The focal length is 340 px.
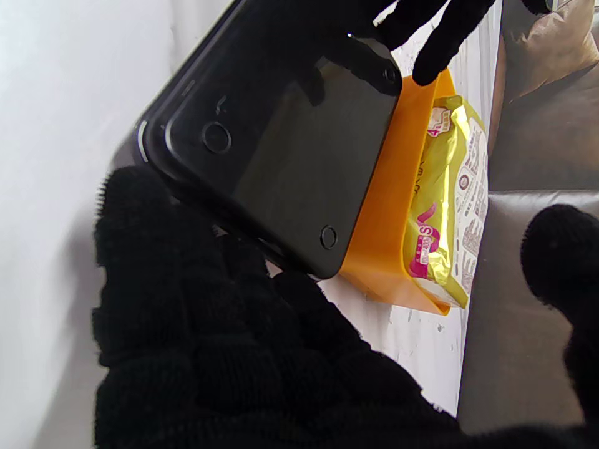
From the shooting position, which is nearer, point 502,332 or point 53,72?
point 53,72

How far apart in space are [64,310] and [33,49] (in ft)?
0.295

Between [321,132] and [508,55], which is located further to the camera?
[508,55]

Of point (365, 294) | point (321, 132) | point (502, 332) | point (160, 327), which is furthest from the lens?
point (502, 332)

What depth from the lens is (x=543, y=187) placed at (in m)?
0.516

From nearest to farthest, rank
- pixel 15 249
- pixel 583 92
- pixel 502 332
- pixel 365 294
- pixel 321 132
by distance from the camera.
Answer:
1. pixel 15 249
2. pixel 321 132
3. pixel 365 294
4. pixel 502 332
5. pixel 583 92

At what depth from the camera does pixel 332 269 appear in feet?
0.473

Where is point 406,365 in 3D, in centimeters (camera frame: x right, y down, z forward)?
(10.8, 14.1, 33.5)

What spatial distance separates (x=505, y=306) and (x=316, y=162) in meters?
0.463

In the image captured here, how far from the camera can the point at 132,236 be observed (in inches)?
3.06

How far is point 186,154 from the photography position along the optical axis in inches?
4.08

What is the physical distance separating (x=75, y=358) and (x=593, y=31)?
888 mm

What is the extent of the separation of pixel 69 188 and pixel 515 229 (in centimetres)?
56.9

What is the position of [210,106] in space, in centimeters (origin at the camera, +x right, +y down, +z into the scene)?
(-2.8, -3.8, 11.1)

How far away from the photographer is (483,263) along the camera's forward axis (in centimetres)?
51.9

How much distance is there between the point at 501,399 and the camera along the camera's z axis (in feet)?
1.410

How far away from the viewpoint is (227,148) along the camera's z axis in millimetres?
113

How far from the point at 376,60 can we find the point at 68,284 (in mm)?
175

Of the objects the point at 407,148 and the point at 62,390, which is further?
the point at 407,148

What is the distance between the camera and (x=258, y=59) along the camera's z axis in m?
0.126

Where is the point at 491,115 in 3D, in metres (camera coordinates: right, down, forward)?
(0.362, -0.205, 0.622)

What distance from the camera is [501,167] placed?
579 millimetres

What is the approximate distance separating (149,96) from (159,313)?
0.113 m
